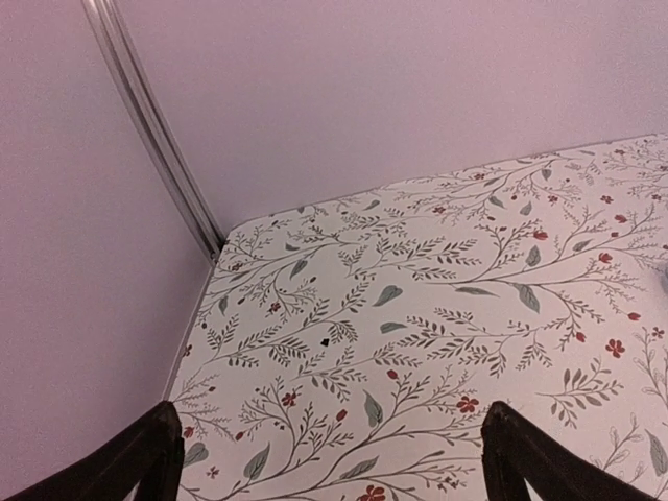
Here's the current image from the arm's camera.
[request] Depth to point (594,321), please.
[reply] About 23.2 cm.
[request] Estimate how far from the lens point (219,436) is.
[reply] About 25.5 cm.
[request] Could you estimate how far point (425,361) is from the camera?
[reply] About 26.3 cm.
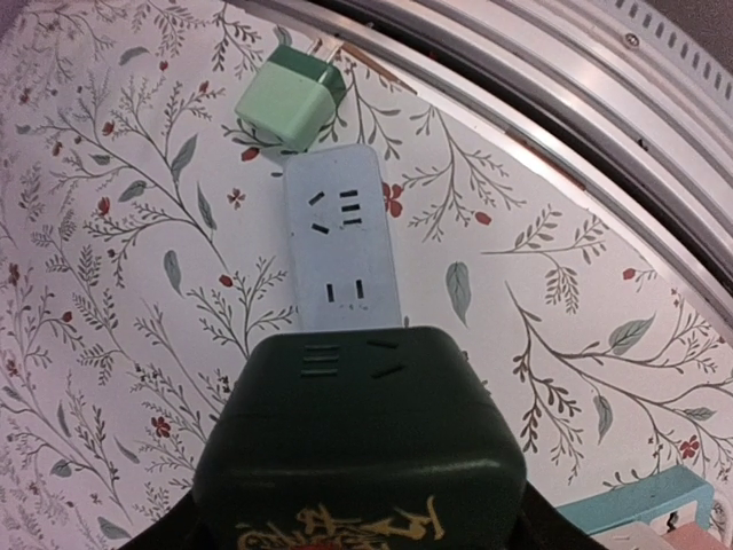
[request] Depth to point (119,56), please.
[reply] About 22.3 cm.
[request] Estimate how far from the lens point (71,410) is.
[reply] About 20.9 cm.
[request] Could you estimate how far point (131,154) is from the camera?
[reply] About 21.4 cm.
